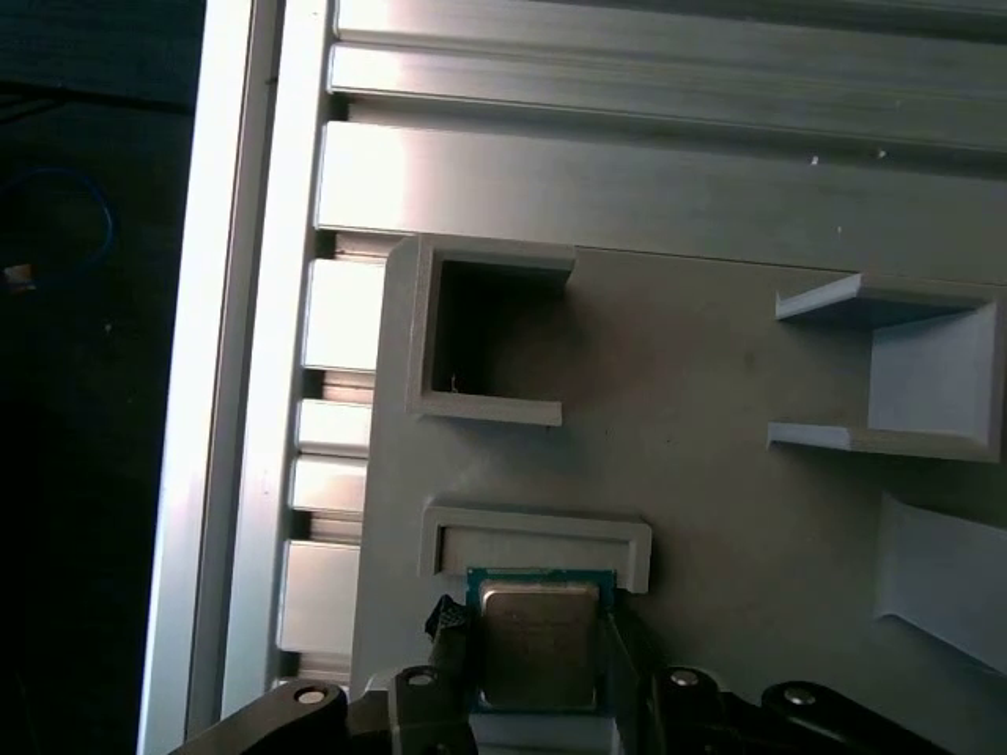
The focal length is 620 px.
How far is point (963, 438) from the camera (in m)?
0.13
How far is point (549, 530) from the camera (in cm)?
15.7
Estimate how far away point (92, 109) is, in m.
1.05
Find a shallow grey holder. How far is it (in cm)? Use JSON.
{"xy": [935, 400], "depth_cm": 14.5}
